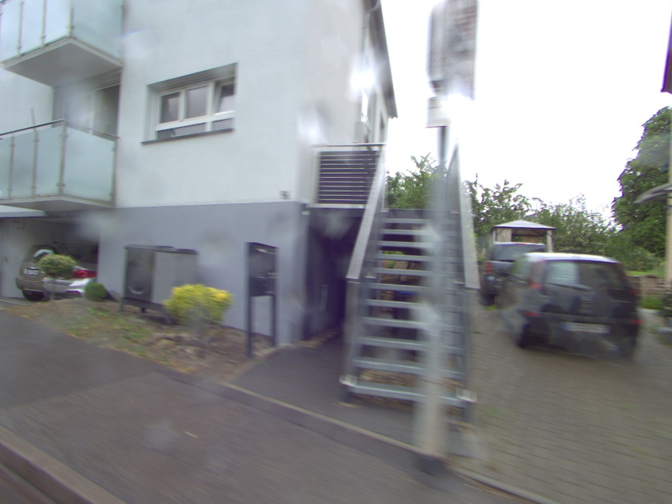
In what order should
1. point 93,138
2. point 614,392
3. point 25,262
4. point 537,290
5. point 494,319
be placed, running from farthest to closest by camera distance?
point 25,262 → point 494,319 → point 93,138 → point 537,290 → point 614,392

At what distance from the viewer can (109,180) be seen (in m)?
8.23

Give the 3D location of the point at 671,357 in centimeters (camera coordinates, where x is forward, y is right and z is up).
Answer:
(664, 493, -151)

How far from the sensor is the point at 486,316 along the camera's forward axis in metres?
9.32

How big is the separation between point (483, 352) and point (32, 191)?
8246 mm

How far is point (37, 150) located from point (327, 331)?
6374mm

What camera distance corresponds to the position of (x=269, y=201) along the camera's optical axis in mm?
6631

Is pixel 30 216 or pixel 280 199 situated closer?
pixel 280 199

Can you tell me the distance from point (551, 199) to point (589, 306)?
104 ft

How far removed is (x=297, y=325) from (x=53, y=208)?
19.8ft

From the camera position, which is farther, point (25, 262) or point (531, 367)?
point (25, 262)

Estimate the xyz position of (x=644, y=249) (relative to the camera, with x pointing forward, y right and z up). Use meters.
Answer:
(31.62, 21.46, 0.14)

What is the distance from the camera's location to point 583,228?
34420 mm

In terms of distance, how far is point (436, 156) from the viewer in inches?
121

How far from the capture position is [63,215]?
9.24m

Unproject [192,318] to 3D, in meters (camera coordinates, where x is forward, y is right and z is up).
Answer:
(4.78, -1.62, -0.72)

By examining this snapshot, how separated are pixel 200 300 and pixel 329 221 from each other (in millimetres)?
3363

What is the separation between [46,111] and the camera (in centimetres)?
981

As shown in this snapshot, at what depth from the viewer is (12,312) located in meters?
6.42

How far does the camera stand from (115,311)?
721cm

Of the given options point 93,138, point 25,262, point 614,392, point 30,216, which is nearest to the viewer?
point 614,392

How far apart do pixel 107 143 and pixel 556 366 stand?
8499 millimetres

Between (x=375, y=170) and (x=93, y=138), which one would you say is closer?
(x=375, y=170)
